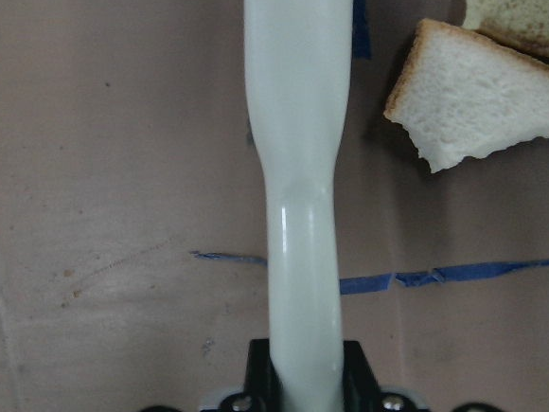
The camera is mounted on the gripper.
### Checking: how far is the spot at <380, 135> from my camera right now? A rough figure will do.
About 26 cm.

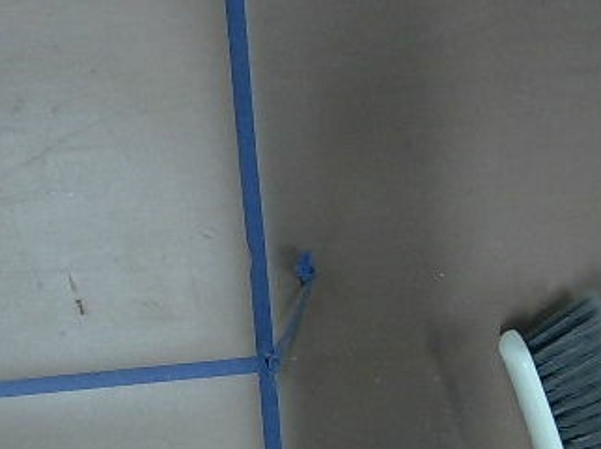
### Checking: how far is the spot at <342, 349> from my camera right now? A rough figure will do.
About 50 cm.

